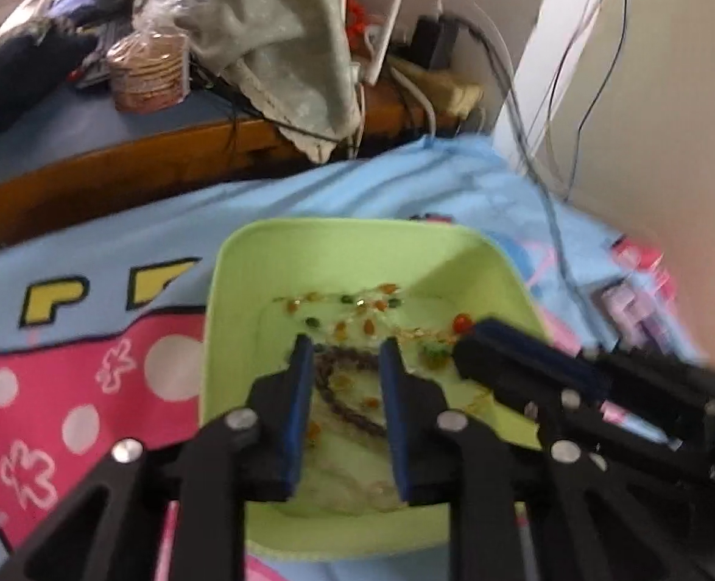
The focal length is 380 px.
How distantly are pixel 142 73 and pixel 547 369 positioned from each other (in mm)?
359

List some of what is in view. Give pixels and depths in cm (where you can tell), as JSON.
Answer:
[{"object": "pale cloth", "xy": [273, 17], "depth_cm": 24.6}, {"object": "dark beaded chain", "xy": [349, 400]}, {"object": "wooden desk", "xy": [108, 162], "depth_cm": 25.1}, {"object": "light green tray", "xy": [339, 237], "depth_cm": 21.7}, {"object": "blanket", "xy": [34, 364], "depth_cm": 16.3}]

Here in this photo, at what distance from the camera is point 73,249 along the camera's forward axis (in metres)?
0.226

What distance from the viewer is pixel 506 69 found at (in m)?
0.353

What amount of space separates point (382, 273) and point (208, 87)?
0.879ft

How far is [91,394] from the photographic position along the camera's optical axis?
0.164 m

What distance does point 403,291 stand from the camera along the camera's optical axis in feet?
0.817

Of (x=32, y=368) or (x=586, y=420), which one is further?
(x=32, y=368)

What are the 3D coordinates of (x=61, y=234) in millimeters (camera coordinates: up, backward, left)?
(40, -231, 238)

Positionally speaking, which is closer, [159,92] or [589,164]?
[159,92]

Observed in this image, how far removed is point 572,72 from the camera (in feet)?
1.313

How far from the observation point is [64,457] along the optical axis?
0.138 m

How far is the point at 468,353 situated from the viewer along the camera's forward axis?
0.135 m

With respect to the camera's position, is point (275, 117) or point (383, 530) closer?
point (383, 530)

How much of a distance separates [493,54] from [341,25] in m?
0.202

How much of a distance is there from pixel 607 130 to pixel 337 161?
37.5 centimetres

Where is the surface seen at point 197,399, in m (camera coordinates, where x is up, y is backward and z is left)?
(-0.059, -0.182, 0.085)

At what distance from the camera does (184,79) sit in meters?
0.290
